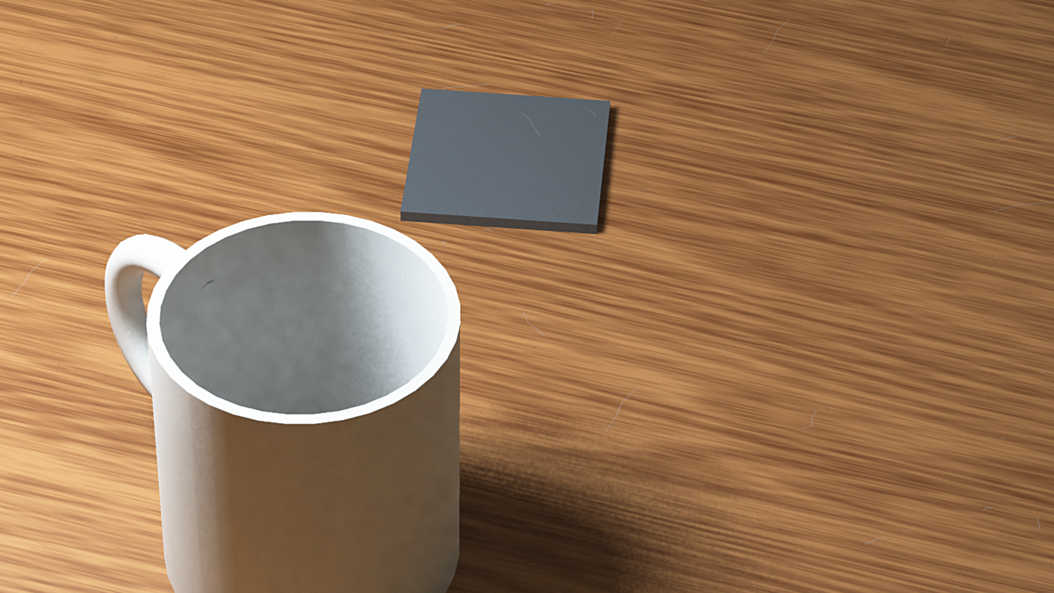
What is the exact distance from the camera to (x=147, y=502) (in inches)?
37.74

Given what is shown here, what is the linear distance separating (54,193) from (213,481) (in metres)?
0.195

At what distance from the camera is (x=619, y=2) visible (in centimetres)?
112.6

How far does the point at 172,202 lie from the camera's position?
1.050 metres

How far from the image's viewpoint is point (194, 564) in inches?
35.94

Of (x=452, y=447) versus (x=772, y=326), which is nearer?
(x=452, y=447)

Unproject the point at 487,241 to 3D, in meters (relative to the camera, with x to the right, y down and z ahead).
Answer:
(-0.012, -0.016, 1.040)

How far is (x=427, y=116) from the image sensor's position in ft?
3.531

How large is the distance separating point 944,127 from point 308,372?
0.237 meters

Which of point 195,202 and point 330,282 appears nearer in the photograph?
point 330,282

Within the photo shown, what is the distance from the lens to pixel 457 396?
0.901 metres

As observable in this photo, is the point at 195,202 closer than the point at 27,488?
No

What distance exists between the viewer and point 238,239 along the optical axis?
0.915m

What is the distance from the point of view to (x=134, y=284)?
944 millimetres

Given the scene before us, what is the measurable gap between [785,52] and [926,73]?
0.145 feet

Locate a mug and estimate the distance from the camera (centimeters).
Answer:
(298, 353), 94.9 centimeters

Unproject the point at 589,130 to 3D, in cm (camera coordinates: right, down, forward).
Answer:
(1.9, -5.0, 107.2)

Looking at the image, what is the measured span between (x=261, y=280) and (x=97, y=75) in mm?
188
